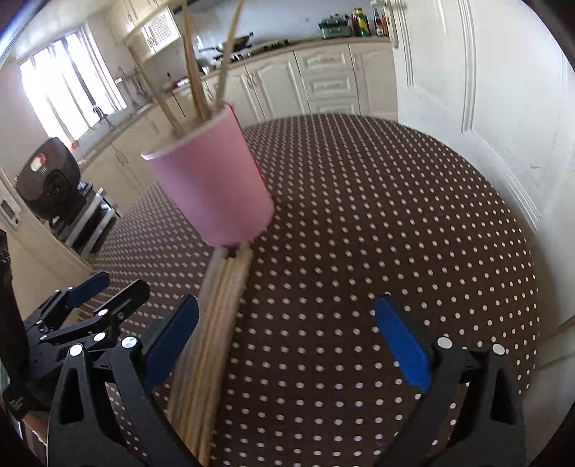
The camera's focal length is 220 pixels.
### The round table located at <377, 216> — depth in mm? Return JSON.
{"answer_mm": 161}

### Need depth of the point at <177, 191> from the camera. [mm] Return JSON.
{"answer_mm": 140}

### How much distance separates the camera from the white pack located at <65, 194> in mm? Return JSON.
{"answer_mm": null}

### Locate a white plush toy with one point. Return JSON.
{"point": null}

